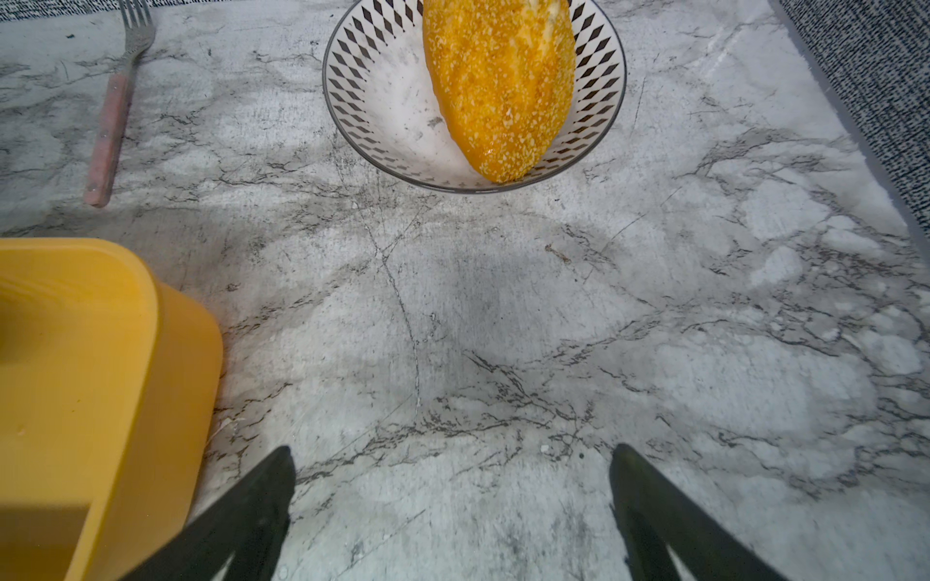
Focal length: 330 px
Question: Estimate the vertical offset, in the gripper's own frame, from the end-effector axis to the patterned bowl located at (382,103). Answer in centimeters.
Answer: The up/down move of the end effector in its own frame that lines it up with the patterned bowl located at (382,103) is 9.1 centimeters up.

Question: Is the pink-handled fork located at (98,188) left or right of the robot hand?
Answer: Pretty sure it's left.

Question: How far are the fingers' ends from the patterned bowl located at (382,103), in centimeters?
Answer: About 24.8 centimeters from the patterned bowl located at (382,103).

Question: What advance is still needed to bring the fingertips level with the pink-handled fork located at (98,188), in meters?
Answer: About 0.181 meters along the axis.

